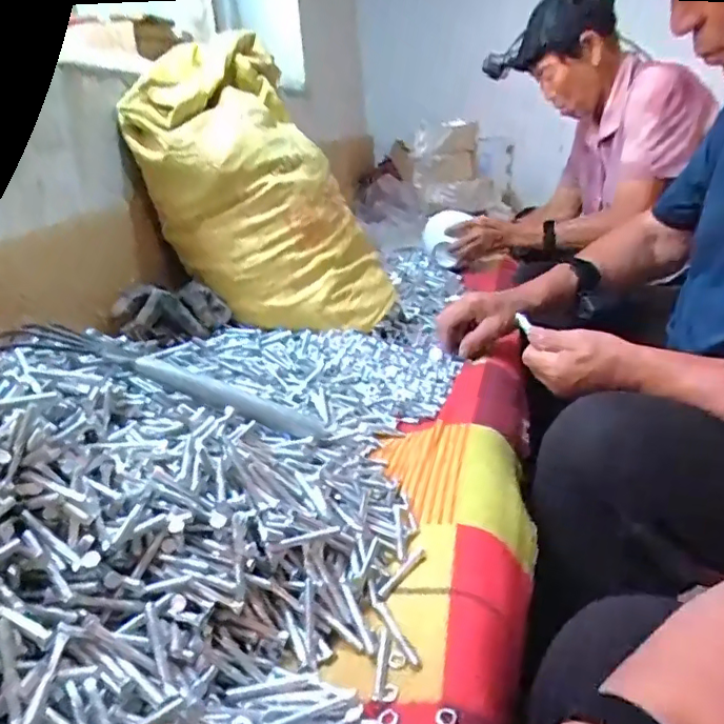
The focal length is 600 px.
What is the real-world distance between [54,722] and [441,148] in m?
2.004

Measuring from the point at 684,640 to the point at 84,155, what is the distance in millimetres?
775

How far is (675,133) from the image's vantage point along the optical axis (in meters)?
1.121

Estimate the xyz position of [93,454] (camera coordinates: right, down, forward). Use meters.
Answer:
(-0.201, 0.069, 0.450)

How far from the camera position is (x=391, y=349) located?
87.2 centimetres

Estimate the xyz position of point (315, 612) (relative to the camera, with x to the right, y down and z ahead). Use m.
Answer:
(-0.033, 0.179, 0.429)

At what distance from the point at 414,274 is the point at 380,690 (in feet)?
3.699

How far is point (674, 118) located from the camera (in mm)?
1108

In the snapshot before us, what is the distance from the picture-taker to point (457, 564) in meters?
0.475

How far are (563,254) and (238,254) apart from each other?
911 millimetres

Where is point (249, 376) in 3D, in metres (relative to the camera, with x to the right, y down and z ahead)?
(-0.136, 0.017, 0.731)

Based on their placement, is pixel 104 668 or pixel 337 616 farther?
pixel 337 616

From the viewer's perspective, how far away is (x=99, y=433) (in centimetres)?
47.1

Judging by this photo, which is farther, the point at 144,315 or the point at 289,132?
the point at 289,132

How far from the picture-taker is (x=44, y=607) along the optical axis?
1.173 feet

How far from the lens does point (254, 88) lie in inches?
36.28

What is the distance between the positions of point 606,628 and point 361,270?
63.7 cm

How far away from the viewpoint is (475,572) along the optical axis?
1.563 ft

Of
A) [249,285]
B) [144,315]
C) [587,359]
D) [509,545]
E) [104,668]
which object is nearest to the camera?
[104,668]

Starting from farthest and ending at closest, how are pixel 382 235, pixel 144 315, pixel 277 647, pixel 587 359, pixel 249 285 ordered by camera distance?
pixel 382 235
pixel 249 285
pixel 144 315
pixel 587 359
pixel 277 647

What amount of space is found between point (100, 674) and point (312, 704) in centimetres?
12.6

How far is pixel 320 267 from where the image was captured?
88.8 cm
